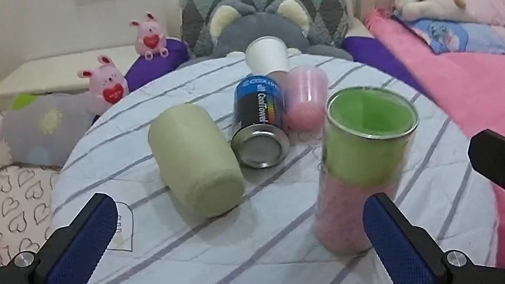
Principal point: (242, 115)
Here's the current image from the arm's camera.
[request] If the camera's axes are x right, y down, z forward, what are the coordinates of the pale green cylinder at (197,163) relative to the camera, in m?
[reply] (-0.035, 0.048, 0.259)
